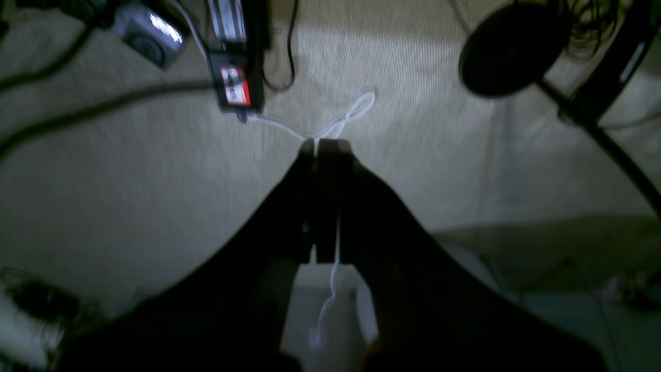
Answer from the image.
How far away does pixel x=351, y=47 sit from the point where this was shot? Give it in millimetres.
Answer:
351
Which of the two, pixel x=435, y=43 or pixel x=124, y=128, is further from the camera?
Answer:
pixel x=124, y=128
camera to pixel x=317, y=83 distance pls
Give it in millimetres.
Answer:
382
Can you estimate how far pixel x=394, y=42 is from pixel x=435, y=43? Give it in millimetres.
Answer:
51
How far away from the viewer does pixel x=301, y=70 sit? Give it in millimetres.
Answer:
368
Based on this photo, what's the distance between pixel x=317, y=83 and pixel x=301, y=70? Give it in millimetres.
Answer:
27
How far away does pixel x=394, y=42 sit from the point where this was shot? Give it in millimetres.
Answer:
350
